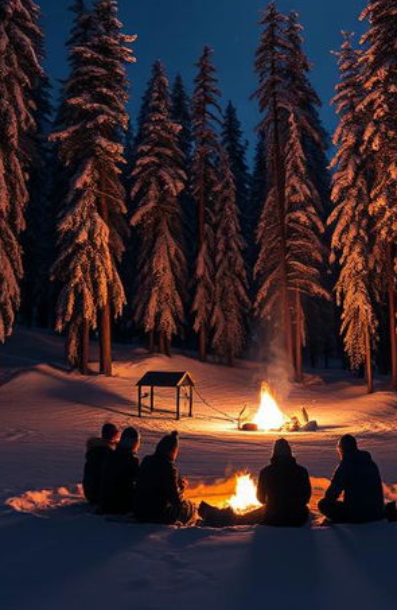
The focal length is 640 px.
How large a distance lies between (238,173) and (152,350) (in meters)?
22.7

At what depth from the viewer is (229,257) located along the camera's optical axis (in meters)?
39.8

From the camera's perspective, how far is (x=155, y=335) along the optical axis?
3829 cm

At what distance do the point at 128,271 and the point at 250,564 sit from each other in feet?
145

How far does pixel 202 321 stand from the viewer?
38.2 m

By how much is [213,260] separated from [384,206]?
18928 millimetres

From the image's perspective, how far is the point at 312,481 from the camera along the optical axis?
38.5 feet

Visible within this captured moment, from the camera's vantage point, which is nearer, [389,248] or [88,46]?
[389,248]

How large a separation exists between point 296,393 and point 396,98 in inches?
564

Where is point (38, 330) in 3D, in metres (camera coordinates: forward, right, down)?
(44.64, -10.78, 1.58)

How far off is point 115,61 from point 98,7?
117 inches

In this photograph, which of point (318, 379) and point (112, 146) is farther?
point (318, 379)

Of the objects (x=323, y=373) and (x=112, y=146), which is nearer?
(x=112, y=146)

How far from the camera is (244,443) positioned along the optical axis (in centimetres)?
1728

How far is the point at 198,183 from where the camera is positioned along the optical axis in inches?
1544

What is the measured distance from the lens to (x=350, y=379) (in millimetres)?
40009

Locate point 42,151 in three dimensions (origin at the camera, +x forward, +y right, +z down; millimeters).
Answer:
(45919, -11095, -11124)

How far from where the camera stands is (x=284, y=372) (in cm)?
3587

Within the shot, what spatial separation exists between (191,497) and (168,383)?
1128cm

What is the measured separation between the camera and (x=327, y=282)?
167ft

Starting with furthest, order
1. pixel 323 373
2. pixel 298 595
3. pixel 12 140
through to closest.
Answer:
pixel 323 373 → pixel 12 140 → pixel 298 595

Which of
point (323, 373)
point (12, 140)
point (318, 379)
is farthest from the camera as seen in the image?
point (323, 373)

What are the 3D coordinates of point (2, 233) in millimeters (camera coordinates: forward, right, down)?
(24426, -7315, -2760)
